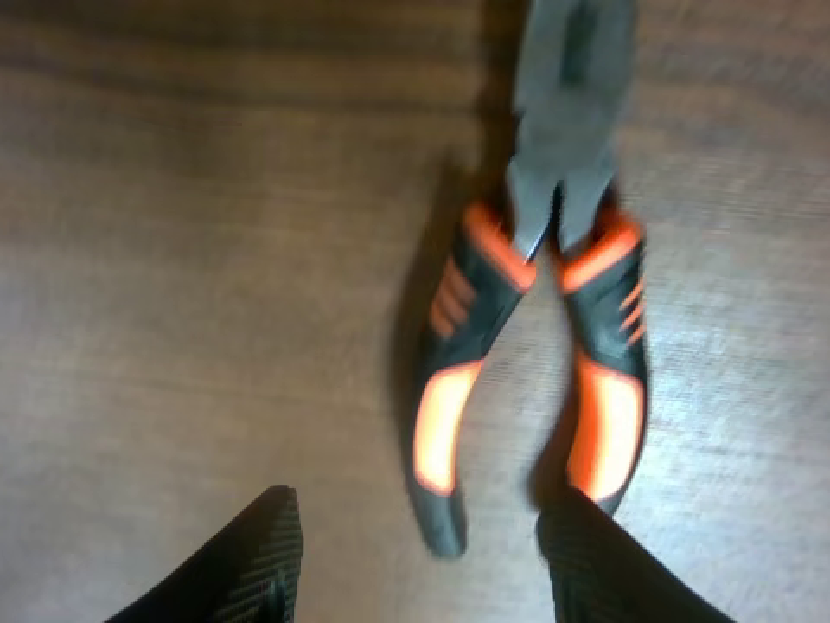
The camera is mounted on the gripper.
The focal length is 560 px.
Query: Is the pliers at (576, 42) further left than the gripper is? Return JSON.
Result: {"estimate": false}
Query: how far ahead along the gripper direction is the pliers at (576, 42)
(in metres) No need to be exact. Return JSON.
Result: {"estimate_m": 0.03}
